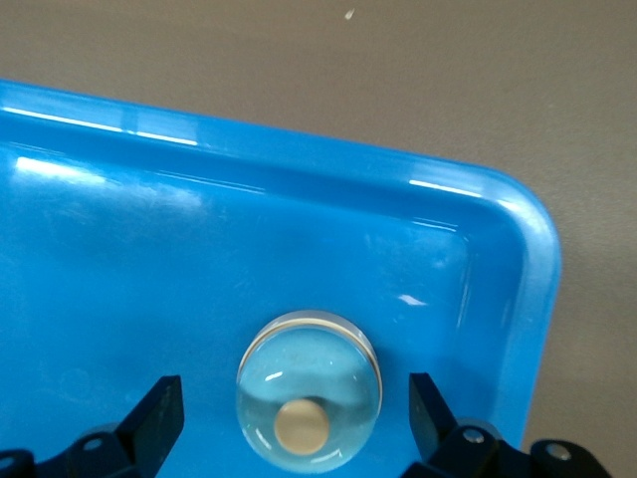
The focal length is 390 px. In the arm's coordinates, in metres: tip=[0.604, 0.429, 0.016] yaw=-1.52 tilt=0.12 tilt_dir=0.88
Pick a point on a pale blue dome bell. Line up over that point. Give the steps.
Pale blue dome bell: pixel (309, 391)
Spot straight below the gripper: (295, 380)
Offset right in the image ≈ 0.008 m
Offset up in the image ≈ 0.006 m (measured parallel to the ground, though from here the point appears below the landing spot)
Image right, in the arm's axes = (cos(yaw), sin(yaw)) = (cos(-1.52), sin(-1.52)) = (0.051, -0.999)
Image up, in the arm's axes = (-sin(yaw), cos(yaw)) = (0.999, 0.051)
Move = offset right · image right + offset up · image up = 0.008 · (0.051, -0.999) + 0.006 · (0.999, 0.051) = (0.006, -0.008) m
New position = tip + move = (0.604, 0.429) + (0.006, -0.008) = (0.610, 0.421) m
Length of the move = √(0.006² + (-0.008)²) = 0.010 m
Lined up to begin with (within 0.02 m)? 0.010 < 0.02, so yes
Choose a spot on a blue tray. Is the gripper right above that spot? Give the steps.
Blue tray: pixel (532, 298)
Spot straight below the gripper: (295, 380)
Offset right in the image ≈ 0.092 m
Offset up in the image ≈ 0.037 m
Image right, in the arm's axes = (cos(yaw), sin(yaw)) = (cos(-1.52), sin(-1.52)) = (0.051, -0.999)
Image up, in the arm's axes = (-sin(yaw), cos(yaw)) = (0.999, 0.051)
Move = offset right · image right + offset up · image up = 0.092 · (0.051, -0.999) + 0.037 · (0.999, 0.051) = (0.042, -0.090) m
New position = tip + move = (0.604, 0.429) + (0.042, -0.090) = (0.646, 0.339) m
Length of the move = √(0.042² + (-0.090)²) = 0.099 m
Lined up (within 0.02 m)? 0.099 ≥ 0.02, so no
